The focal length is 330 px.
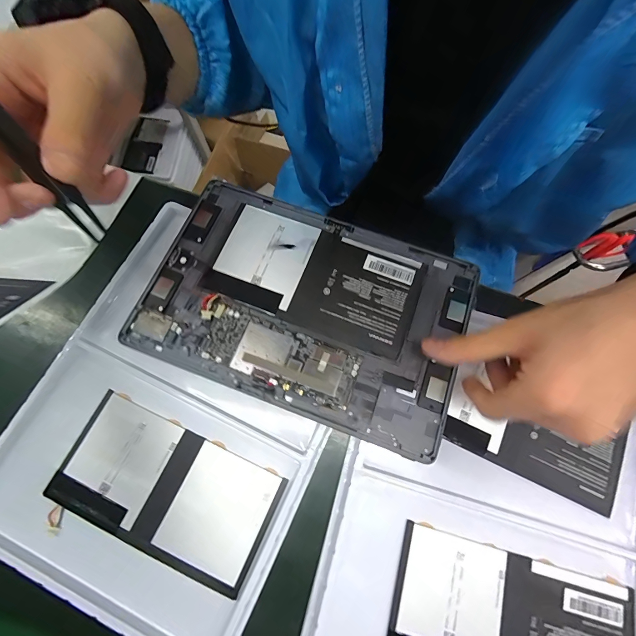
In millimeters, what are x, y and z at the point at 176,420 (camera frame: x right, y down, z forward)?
(-122, 88, 286)

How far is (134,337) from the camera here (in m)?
0.264

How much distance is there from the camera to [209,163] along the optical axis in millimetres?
868

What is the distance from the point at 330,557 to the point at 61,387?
0.872 ft

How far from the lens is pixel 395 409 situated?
0.250 meters

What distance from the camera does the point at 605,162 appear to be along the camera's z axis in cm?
21.3

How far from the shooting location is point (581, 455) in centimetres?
27.9

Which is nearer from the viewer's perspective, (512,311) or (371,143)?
(371,143)

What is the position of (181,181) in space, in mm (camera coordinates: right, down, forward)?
(-371, -372, 903)

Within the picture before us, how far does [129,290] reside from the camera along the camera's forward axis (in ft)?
1.058

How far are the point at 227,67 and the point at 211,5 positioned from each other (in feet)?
0.137

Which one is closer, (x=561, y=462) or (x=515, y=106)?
(x=515, y=106)

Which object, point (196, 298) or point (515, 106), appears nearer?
point (515, 106)

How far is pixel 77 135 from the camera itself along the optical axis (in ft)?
0.579

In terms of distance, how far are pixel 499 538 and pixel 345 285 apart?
23.5 cm

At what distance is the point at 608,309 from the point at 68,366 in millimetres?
403

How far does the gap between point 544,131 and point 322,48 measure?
15.2cm

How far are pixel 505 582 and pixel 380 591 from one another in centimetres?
9.6

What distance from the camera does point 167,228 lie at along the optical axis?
340 mm

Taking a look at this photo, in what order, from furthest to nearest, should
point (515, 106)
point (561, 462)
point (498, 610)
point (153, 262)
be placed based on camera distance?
point (153, 262) → point (561, 462) → point (498, 610) → point (515, 106)

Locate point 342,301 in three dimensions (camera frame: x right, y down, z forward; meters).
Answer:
(0.020, -0.014, 0.277)

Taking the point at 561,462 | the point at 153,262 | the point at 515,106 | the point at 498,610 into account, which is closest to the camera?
the point at 515,106

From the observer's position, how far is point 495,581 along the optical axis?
9.92 inches
